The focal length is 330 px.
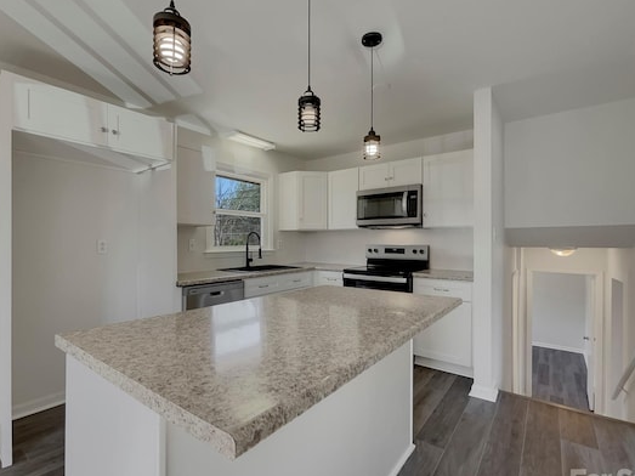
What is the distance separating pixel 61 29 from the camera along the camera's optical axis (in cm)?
190

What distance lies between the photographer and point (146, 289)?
2804mm

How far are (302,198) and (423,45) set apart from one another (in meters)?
2.46

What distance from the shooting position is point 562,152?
10.6 ft

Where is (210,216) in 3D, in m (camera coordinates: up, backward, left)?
(0.20, -3.25, 1.06)

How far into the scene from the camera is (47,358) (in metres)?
2.40

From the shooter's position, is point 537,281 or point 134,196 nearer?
point 134,196

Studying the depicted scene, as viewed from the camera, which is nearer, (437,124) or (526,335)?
(437,124)

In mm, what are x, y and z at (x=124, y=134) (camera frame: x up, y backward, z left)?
(717, -2286, 1345)

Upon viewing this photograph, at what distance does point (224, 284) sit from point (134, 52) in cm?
185

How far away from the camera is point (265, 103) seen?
2.93 metres

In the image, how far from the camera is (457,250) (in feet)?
12.3

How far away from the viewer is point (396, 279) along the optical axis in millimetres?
3328

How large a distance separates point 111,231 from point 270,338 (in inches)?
94.4

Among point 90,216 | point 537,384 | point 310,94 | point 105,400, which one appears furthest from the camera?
point 537,384

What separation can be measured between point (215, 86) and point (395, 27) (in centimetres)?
142

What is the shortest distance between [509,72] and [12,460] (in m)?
4.00

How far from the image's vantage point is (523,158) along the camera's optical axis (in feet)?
11.2

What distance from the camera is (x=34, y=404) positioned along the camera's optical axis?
2.32m

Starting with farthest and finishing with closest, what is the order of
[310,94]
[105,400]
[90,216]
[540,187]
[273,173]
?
1. [273,173]
2. [540,187]
3. [90,216]
4. [310,94]
5. [105,400]

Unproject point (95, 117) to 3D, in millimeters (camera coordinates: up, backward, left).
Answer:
(781, -2134, 1446)

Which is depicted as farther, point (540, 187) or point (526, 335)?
point (526, 335)

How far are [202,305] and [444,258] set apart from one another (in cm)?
267
